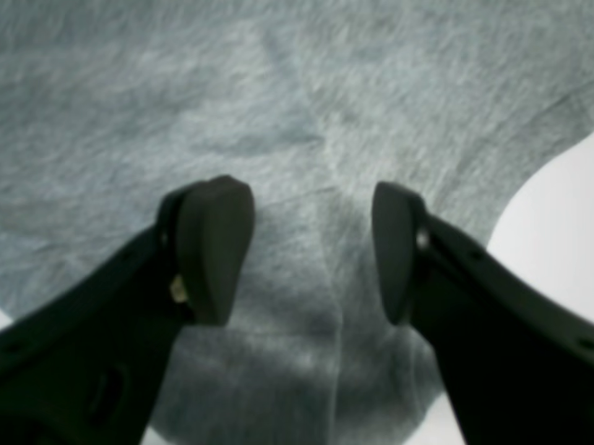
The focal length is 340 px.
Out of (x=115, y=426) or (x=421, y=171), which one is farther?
(x=421, y=171)

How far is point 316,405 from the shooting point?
143mm

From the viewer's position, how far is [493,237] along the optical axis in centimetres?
15.4

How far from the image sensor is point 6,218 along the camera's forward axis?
14.7cm

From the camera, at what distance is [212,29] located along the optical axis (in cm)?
16.0

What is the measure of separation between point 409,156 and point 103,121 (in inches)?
5.56

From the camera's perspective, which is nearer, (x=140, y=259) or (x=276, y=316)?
(x=140, y=259)

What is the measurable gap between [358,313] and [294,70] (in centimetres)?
11.5

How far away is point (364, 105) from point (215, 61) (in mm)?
72

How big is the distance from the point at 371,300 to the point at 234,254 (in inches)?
2.79

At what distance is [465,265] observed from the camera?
2.80 inches

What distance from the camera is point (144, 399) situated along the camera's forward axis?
0.261 ft

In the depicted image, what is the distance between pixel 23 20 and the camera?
159 mm

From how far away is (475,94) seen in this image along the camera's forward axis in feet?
0.530

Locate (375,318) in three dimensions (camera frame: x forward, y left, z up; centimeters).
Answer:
(14.7, -3.4, -4.2)

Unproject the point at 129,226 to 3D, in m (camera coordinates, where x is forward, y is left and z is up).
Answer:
(0.150, 0.073, -0.002)

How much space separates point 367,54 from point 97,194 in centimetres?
14.0

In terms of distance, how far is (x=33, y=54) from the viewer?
159 millimetres

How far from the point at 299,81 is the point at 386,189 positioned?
0.083 meters

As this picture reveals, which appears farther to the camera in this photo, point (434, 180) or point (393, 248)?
point (434, 180)

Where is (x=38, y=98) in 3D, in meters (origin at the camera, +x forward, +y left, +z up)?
(0.157, 0.118, 0.057)
